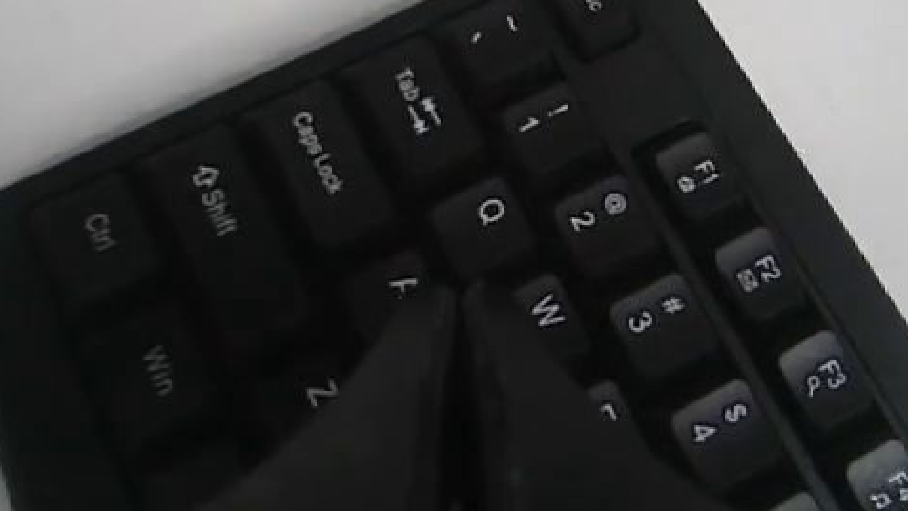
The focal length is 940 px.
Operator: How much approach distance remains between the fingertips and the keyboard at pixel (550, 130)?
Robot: 5.3 centimetres
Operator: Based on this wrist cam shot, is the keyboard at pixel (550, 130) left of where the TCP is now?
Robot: No
